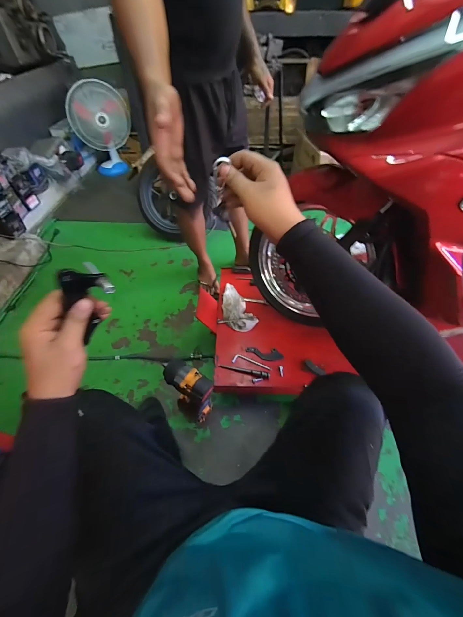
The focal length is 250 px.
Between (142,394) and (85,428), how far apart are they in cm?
63.1

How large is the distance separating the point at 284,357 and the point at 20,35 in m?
2.502

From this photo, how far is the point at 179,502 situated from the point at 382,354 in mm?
436

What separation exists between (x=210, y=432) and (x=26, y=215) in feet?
5.723

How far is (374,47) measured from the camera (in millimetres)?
403

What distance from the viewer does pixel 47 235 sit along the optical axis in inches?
65.29

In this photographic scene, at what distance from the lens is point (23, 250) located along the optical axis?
1419 millimetres

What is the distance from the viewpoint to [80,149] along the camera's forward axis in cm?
211.3

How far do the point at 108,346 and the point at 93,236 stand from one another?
0.941 m

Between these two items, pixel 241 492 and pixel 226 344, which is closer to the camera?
pixel 241 492

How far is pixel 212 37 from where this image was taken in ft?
2.123

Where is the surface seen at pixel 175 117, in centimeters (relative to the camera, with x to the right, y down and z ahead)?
(-8.9, -30.5, 40.4)

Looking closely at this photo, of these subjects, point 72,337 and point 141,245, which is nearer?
point 72,337

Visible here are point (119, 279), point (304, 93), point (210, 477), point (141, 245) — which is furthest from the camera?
point (141, 245)

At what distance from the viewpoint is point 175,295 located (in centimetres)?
130.2

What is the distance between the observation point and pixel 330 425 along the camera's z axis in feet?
1.506

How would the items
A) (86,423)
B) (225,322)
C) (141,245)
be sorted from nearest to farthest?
(86,423) < (225,322) < (141,245)

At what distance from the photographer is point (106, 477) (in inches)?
15.59

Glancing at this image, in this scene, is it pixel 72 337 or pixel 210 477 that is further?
pixel 210 477

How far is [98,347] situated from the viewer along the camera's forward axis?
1071mm

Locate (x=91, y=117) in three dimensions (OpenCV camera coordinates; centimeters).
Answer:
(-110.0, -149.9, 198.9)

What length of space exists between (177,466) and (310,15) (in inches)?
94.59

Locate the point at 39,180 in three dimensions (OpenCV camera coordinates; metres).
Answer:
(-1.312, -0.879, 1.734)
